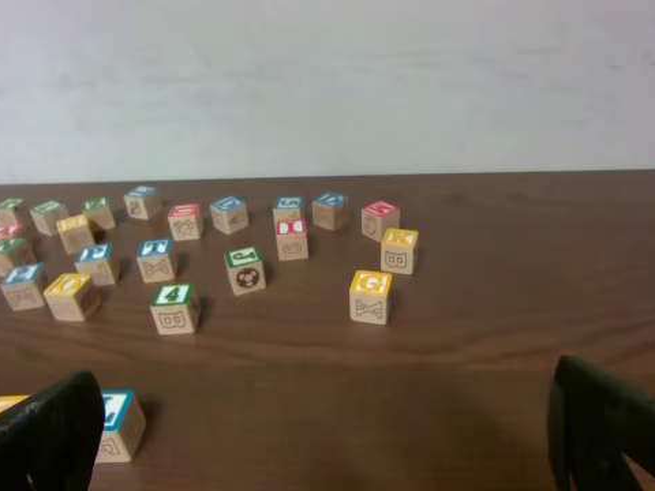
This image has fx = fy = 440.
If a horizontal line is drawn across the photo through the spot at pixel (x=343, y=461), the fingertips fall above it.
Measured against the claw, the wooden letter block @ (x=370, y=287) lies right.
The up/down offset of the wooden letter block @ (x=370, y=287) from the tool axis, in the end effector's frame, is 10.3 cm down.
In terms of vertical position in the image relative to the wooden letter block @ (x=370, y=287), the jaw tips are further down.
